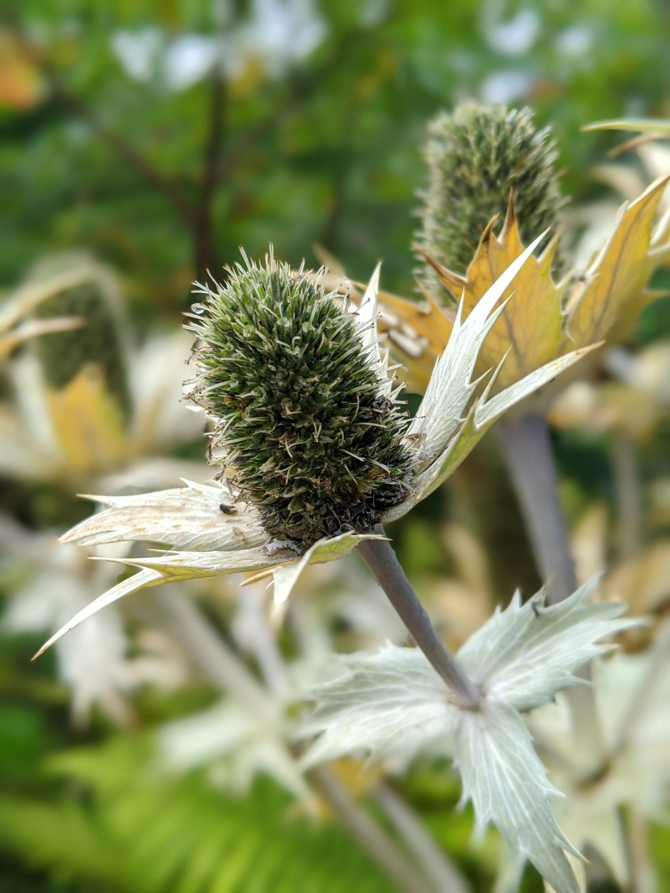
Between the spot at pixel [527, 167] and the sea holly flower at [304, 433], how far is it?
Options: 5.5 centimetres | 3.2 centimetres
5.5 centimetres
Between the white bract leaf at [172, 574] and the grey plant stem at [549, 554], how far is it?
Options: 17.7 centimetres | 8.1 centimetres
8.1 centimetres
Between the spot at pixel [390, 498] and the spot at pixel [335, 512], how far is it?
0.8 centimetres.
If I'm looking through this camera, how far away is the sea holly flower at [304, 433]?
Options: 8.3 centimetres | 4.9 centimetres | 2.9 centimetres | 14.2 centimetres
14.2 centimetres
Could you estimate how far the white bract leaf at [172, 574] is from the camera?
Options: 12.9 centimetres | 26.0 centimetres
12.9 centimetres
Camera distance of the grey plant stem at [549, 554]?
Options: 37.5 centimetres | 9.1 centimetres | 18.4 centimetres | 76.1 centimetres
18.4 centimetres
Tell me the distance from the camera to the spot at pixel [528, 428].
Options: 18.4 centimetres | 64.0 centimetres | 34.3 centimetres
18.4 centimetres
